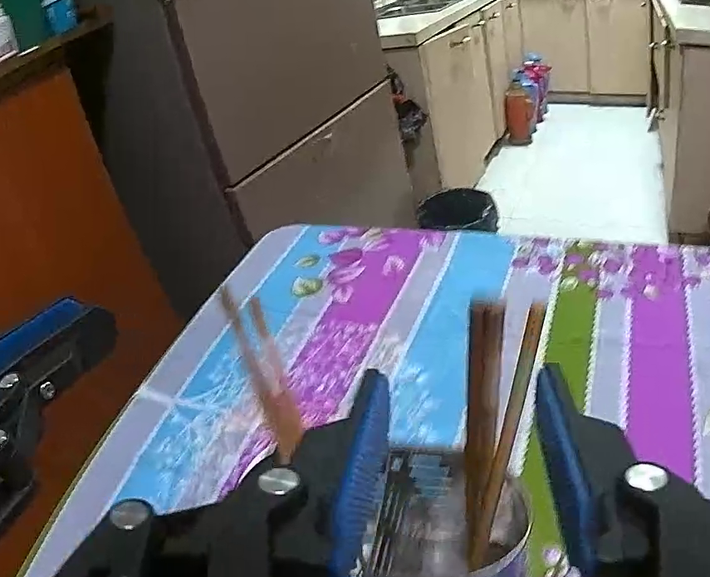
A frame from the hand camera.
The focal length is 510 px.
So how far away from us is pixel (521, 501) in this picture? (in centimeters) 21.4 centimeters
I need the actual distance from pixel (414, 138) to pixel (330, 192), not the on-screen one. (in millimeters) 738 millimeters
